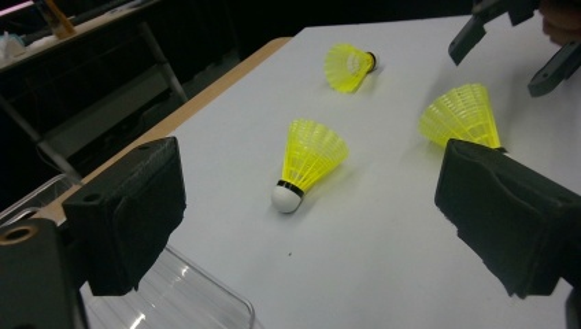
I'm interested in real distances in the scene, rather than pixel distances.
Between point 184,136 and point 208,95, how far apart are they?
165 mm

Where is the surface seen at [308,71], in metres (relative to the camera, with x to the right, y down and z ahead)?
(0.031, -0.157, 0.504)

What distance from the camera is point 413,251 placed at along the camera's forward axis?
219 millimetres

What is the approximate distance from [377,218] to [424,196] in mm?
45

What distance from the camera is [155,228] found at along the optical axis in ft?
0.258

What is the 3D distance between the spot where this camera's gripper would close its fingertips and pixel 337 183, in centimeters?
18.4

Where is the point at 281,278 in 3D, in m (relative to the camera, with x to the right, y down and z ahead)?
(-0.007, 0.088, 0.228)

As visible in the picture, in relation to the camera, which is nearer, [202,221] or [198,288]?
[198,288]

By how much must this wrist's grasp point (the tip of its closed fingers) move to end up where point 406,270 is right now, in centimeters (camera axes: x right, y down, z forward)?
(7.2, 7.3, 9.7)

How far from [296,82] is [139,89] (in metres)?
1.451

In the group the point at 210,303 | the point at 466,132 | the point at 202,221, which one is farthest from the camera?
the point at 202,221

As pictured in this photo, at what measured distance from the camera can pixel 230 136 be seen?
0.407m

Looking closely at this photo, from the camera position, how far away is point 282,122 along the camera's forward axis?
401 mm

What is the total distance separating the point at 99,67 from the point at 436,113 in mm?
1699

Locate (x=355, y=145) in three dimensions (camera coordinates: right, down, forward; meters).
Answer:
(0.071, -0.020, 0.326)

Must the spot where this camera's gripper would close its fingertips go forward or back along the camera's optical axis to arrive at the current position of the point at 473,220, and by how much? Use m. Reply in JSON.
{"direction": "back", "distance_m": 0.032}

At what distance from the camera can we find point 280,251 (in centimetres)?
24.7

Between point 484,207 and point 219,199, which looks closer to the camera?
point 484,207

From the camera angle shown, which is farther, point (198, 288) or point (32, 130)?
point (32, 130)

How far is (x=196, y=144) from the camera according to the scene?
0.412m

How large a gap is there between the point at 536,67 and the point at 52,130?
5.620 feet

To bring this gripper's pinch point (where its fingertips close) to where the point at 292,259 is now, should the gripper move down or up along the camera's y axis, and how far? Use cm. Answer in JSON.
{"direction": "down", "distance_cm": 7.4}

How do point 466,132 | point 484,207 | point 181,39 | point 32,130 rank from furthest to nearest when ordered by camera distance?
point 181,39
point 32,130
point 466,132
point 484,207

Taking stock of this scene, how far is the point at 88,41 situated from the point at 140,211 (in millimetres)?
1333

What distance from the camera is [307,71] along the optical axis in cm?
50.5

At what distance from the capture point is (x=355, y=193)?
0.900ft

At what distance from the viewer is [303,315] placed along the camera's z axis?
0.667ft
